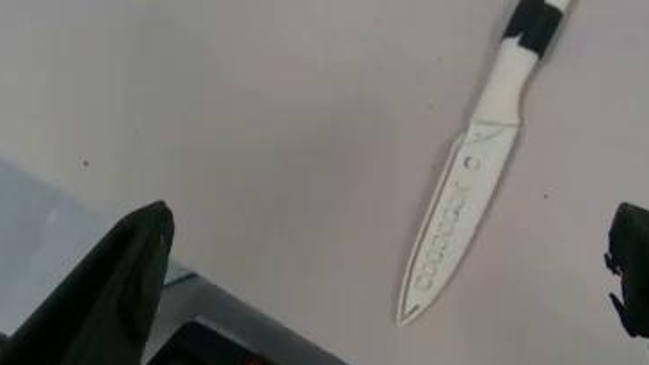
[request] closer to camera: the spot at <448, 353> or the spot at <64, 139>?
[reply] The spot at <448, 353>
[request] dist the spot at <64, 139> to the spot at <25, 129>? Answer in mm.
[reply] 23 mm
[request] closest to cam between the spot at <185, 246> and the spot at <548, 89>?
[reply] The spot at <548, 89>
[request] Give me the range from the camera to the spot at <25, 129>. Answer in mm.
[reply] 336 mm
[request] Less than 100 mm between the lens and the spot at <637, 194>? Reply YES or NO.
[reply] NO
[request] does the spot at <223, 241> exceed 620 mm in distance from the camera
Reply YES or NO.
[reply] NO
